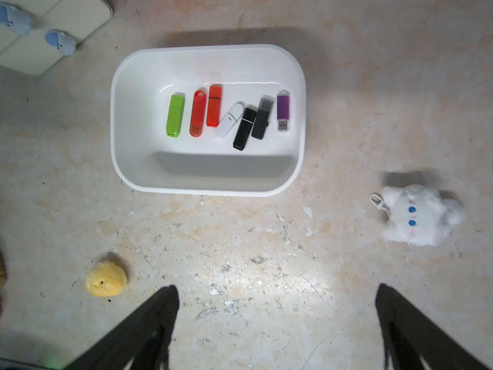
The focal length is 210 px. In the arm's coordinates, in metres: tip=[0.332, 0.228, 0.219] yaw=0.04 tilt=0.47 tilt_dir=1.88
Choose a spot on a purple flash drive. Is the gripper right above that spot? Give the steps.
Purple flash drive: at (283, 109)
Where the gripper would land: (287, 218)
Gap right in the image ≈ -0.007 m
Gap up in the image ≈ 0.143 m
Image right, in the arm's axes = (cos(yaw), sin(yaw)) = (cos(0.04), sin(0.04)) = (0.999, 0.040)
Image up, in the arm's axes = (-sin(yaw), cos(yaw)) = (-0.040, 0.999)
Move = gap right * image right + gap up * image up = -0.007 * (0.999, 0.040) + 0.143 * (-0.040, 0.999) = (-0.013, 0.143) m
Goal = tip + move = (0.332, 0.228) + (-0.013, 0.143) = (0.319, 0.371) m
Distance to move = sqrt((-0.013)^2 + 0.143^2) = 0.144 m
Lined up (within 0.02 m)? 0.144 >= 0.02, so no
